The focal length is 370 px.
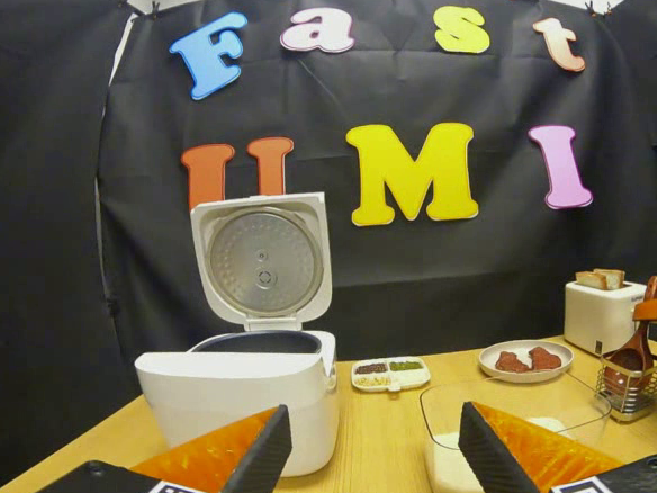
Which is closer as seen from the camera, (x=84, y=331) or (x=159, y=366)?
(x=159, y=366)

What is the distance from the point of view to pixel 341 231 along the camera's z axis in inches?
34.80

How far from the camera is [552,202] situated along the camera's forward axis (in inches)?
32.52

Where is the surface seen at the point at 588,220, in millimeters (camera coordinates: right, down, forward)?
(733, -93, 825)

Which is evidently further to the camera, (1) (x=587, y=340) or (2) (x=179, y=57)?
(2) (x=179, y=57)

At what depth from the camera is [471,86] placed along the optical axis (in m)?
0.841

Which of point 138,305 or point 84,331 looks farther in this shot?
point 138,305

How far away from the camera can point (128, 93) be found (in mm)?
879

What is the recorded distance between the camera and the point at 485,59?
83.3 centimetres

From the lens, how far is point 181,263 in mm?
900

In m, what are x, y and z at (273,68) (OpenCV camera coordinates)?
(-0.170, -0.559, 0.883)

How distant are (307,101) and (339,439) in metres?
0.862

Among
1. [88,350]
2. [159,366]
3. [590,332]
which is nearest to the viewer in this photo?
[159,366]

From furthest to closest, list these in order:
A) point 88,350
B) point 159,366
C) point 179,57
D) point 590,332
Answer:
point 179,57 → point 88,350 → point 590,332 → point 159,366

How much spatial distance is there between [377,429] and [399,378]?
0.576ft

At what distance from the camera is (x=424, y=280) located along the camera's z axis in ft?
2.855

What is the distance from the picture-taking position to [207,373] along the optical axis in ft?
1.068

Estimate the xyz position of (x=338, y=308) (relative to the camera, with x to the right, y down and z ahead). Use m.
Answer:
(0.022, 0.178, 0.890)

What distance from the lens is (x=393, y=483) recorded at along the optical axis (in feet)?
1.051

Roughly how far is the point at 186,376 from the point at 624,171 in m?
1.198

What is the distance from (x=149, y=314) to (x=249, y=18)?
1025 millimetres

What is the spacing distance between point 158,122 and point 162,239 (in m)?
0.380

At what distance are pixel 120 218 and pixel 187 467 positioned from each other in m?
0.964
